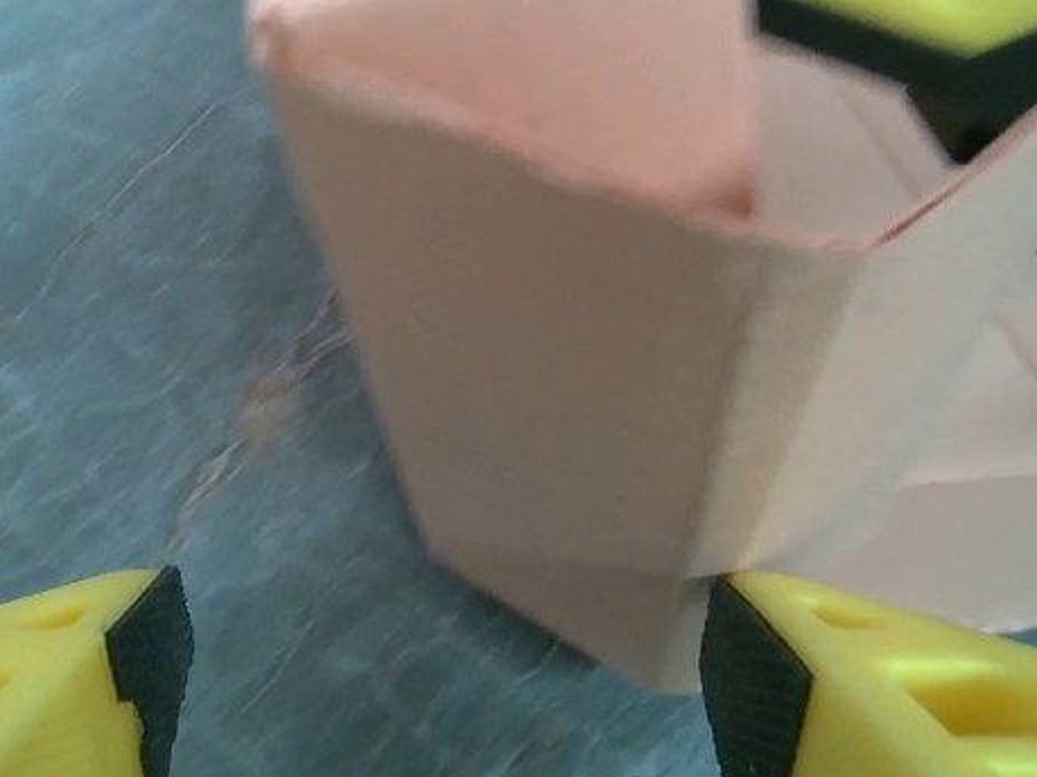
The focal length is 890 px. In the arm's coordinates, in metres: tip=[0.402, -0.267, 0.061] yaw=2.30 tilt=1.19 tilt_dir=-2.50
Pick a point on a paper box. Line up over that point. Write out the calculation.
Paper box: pixel (665, 360)
Spot straight below the gripper: (388, 739)
Gap right in the image ~ 0.010 m
Gap up in the image ~ 0.005 m
Image right, in the arm's axes = (cos(yaw), sin(yaw)) = (cos(2.30), sin(2.30)) = (-0.666, 0.746)
Image up, in the arm's axes = (-sin(yaw), cos(yaw)) = (-0.746, -0.666)
Move = gap right * image right + gap up * image up = 0.010 * (-0.666, 0.746) + 0.005 * (-0.746, -0.666) = (-0.010, 0.004) m
New position = tip + move = (0.402, -0.267) + (-0.010, 0.004) = (0.392, -0.263) m
Distance to move = sqrt((-0.010)**2 + 0.004**2) = 0.011 m
Lined up before moving (within 0.02 m)? 0.011 < 0.02, so yes
